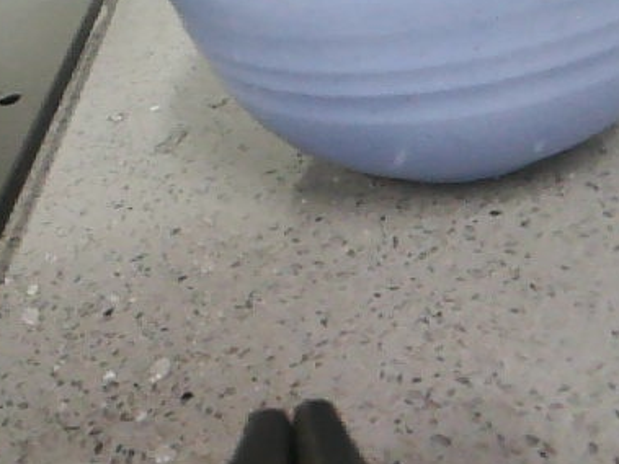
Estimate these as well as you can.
The camera is separated from the worktop located at x=422, y=361 by 16.9cm.
In the real scene, the bowl located at x=453, y=20 and the worktop located at x=422, y=361 are separated by 7.0cm, point to point.
In this photo, of the surface at x=13, y=249 and the bowl located at x=453, y=20, the one closer to the camera is the bowl located at x=453, y=20.
The surface at x=85, y=363 lies at roughly 19.0cm from the camera.
